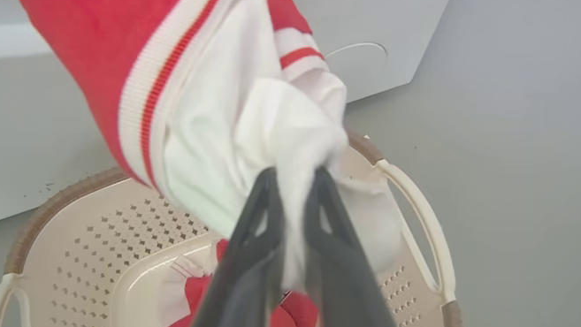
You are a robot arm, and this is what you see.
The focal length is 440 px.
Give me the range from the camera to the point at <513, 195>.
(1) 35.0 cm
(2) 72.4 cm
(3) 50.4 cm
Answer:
3
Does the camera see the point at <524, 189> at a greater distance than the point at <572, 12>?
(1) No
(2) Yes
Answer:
1
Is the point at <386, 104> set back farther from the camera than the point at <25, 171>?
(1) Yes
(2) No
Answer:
1
